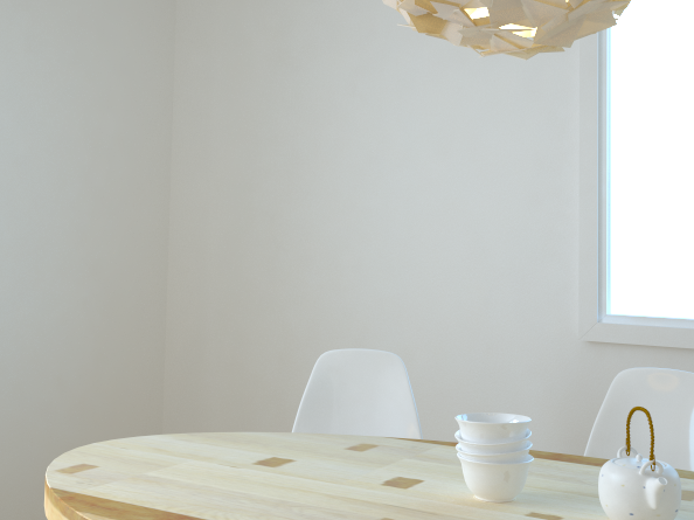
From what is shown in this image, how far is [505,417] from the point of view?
7.14ft

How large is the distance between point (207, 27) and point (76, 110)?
746 millimetres

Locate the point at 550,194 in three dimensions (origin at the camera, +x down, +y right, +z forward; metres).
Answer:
(-0.23, 0.73, 3.69)

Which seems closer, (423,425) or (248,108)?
(423,425)

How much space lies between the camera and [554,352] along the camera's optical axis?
369 centimetres

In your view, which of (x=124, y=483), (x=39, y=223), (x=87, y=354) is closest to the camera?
(x=124, y=483)

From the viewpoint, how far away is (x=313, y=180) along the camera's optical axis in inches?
165

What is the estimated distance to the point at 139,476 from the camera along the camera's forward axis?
2.23 metres

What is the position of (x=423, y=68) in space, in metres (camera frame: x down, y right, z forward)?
(-0.74, 0.30, 3.94)

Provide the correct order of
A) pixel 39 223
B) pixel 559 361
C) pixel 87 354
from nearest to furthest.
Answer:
pixel 559 361
pixel 39 223
pixel 87 354

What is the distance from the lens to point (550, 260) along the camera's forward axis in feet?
12.1

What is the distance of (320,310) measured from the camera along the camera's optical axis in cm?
418

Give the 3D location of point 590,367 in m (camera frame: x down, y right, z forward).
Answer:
(0.37, 0.84, 3.62)

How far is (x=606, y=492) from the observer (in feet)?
6.34

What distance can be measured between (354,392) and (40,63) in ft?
5.99

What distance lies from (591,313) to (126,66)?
85.1 inches

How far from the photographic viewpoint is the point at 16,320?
3877 mm

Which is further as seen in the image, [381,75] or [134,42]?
[134,42]

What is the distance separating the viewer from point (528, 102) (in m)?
3.72

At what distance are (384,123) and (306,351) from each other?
0.97 meters

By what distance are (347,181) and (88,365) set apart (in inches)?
50.3

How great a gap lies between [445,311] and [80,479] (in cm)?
197

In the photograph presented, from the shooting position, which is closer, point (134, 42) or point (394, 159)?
point (394, 159)
